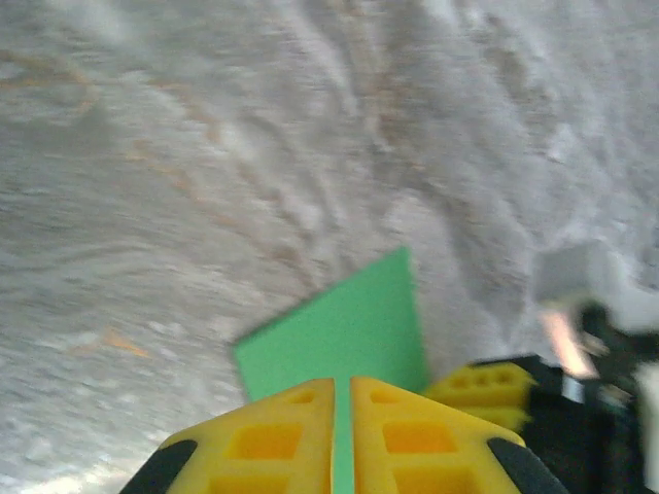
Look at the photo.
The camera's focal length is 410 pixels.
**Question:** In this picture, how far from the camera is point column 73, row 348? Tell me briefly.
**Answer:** Roughly 4.3 inches.

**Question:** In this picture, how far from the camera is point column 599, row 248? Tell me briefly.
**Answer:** Roughly 6.0 inches.

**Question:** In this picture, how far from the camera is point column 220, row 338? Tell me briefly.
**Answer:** Roughly 5.4 inches.

